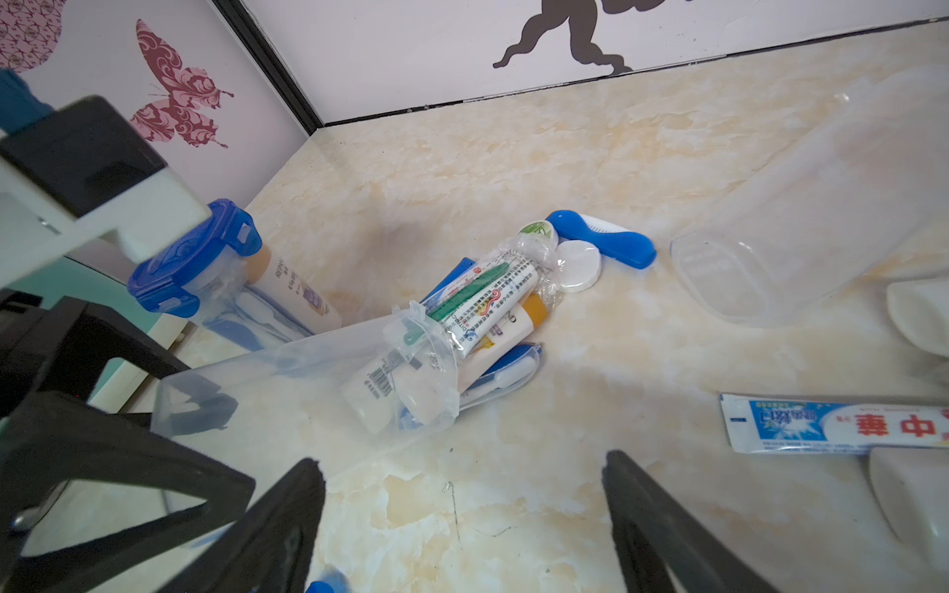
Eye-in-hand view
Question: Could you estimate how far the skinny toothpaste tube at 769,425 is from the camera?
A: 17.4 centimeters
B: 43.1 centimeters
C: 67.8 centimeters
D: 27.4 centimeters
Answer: A

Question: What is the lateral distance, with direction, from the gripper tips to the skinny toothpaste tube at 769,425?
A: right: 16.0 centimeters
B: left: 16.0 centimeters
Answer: A

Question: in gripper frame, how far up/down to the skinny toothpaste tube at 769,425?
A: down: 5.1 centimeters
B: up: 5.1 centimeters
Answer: A

